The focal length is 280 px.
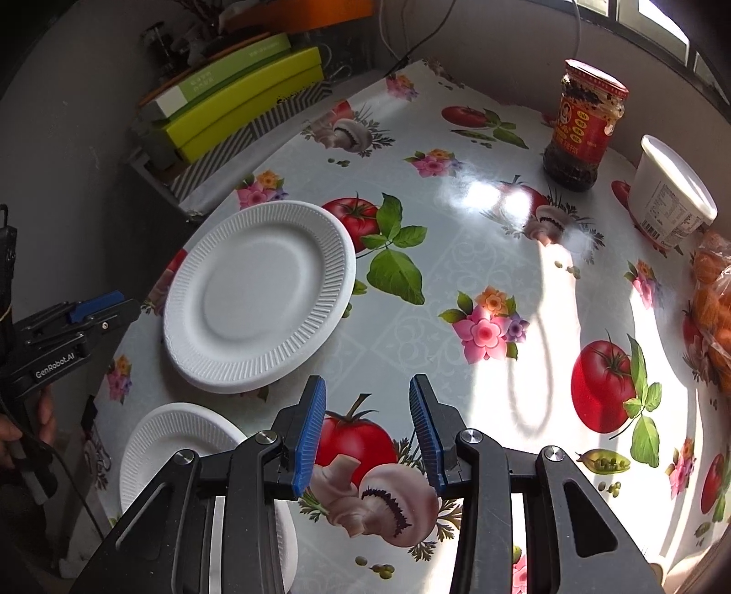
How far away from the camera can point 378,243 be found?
21.8cm

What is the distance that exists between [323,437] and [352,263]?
0.12 meters

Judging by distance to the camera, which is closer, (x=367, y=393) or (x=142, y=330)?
(x=367, y=393)

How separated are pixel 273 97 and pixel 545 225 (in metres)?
0.41

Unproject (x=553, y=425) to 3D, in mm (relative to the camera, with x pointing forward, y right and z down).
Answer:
(139, 120, 73)

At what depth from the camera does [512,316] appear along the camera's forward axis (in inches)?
6.86

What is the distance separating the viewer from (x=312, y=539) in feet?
0.43

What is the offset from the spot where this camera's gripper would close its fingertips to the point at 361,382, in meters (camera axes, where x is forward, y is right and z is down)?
(0.045, -0.003, 0.009)

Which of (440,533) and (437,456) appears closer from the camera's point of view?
(437,456)

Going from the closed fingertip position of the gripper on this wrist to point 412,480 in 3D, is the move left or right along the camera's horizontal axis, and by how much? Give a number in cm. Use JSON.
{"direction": "right", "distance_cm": 2.7}

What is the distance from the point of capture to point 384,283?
202 millimetres

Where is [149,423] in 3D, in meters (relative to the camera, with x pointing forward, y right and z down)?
(0.162, -0.173, 0.091)

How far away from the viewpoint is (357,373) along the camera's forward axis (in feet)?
0.58

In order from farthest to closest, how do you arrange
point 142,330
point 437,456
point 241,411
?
point 142,330 → point 241,411 → point 437,456

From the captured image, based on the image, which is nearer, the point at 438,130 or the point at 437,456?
the point at 437,456

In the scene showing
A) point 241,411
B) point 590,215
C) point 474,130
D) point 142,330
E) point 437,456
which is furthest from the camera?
point 474,130

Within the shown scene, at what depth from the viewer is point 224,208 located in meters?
0.25

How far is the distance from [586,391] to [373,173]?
26.6 cm

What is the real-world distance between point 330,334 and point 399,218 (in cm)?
11.8

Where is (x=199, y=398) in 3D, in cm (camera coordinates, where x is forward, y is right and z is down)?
(18.7, -13.0, 6.9)

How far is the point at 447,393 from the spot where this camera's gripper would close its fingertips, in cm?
6.1

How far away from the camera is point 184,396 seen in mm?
189

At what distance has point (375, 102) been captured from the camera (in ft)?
0.96

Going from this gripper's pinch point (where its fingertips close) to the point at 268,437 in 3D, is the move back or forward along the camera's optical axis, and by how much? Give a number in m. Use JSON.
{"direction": "back", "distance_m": 0.058}

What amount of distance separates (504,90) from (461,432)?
1.696ft

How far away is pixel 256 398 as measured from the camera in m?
0.18

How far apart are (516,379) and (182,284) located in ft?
0.92
